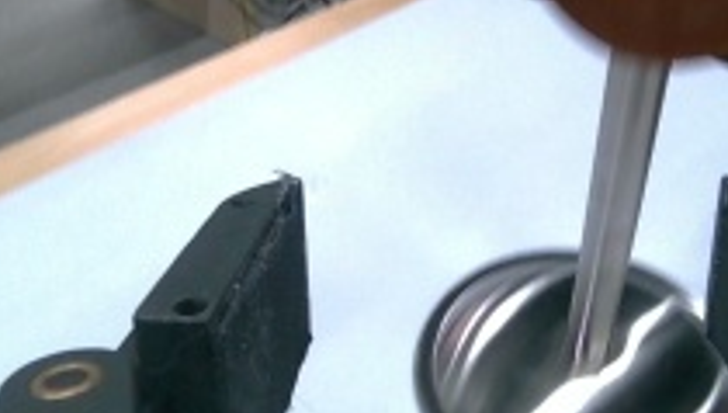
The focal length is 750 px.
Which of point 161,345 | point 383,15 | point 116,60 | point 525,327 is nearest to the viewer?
point 161,345

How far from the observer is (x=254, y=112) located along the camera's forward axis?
497mm

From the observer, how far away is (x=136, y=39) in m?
1.844

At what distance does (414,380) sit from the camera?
0.325 m

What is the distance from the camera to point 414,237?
1.294ft

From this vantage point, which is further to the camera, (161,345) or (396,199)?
(396,199)

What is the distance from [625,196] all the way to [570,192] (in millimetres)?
162

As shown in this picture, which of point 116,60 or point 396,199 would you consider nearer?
point 396,199

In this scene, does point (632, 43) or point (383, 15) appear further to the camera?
point (383, 15)

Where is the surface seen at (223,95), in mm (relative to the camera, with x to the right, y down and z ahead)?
(-94, -75, 517)

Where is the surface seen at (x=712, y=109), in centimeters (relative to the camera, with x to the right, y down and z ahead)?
(22.7, -6.3, 46.9)

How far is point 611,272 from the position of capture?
27.9 centimetres

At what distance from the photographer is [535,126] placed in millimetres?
466

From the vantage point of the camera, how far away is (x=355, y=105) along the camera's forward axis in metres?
0.497

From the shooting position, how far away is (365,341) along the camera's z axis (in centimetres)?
34.4

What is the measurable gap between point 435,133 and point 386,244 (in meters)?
0.103

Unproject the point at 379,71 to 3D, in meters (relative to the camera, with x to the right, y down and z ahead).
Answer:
(0.012, -0.096, 0.530)

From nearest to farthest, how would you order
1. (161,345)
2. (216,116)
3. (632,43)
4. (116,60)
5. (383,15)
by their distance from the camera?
(161,345)
(632,43)
(216,116)
(383,15)
(116,60)

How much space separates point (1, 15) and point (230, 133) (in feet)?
5.806

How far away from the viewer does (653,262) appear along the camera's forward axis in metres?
0.368

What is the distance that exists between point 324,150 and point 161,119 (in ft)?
0.415

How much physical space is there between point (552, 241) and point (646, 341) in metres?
0.080

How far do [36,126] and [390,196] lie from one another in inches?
52.64
